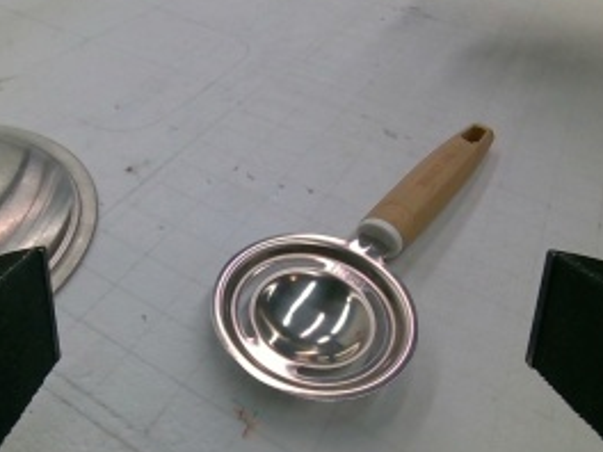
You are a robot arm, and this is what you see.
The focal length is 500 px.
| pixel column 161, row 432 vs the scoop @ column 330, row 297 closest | pixel column 161, row 432 |
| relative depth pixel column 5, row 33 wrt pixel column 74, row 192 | 11 cm |
